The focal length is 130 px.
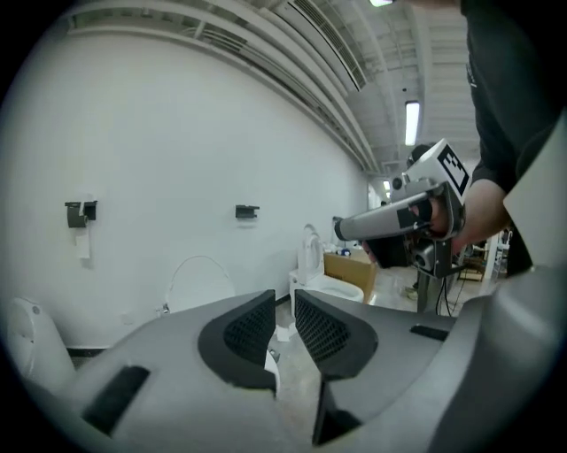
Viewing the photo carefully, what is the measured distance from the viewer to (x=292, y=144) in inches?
55.12

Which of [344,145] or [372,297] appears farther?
[344,145]

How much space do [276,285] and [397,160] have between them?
401.0 cm

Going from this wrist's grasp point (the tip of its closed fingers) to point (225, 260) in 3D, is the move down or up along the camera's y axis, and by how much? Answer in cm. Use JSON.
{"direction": "down", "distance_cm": 21.6}

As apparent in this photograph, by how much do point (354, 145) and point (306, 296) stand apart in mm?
3168

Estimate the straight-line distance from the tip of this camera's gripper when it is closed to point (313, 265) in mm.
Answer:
1196

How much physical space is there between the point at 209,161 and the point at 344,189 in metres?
2.443

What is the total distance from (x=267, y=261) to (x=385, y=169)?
4.339 m

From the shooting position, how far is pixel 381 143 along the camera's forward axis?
2.355m

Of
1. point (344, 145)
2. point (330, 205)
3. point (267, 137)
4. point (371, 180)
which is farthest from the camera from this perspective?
point (371, 180)

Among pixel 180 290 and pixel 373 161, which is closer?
pixel 180 290

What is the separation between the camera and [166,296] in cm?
46.2

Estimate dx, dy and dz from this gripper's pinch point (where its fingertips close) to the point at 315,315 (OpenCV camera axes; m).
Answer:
(0.013, 0.005, -0.034)

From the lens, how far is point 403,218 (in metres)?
0.091

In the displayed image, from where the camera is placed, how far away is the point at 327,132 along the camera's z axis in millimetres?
1962

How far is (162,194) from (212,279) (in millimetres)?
598

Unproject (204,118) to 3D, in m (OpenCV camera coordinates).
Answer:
(-0.584, -0.794, 0.737)

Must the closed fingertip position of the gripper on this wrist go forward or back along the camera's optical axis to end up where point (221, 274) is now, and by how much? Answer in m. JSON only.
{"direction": "forward", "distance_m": 0.557}

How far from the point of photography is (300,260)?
3.750 ft

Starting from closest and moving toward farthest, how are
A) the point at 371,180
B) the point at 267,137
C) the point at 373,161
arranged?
the point at 267,137, the point at 373,161, the point at 371,180

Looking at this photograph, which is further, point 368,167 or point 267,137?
point 368,167

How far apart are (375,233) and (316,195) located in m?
1.777

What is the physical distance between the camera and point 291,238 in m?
1.484

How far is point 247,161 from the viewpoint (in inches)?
40.91

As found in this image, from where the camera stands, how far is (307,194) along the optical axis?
5.416ft

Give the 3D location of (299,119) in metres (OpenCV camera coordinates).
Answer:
(0.208, -1.393, 1.460)

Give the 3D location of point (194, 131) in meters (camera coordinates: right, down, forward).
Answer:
(-0.622, -0.661, 0.714)
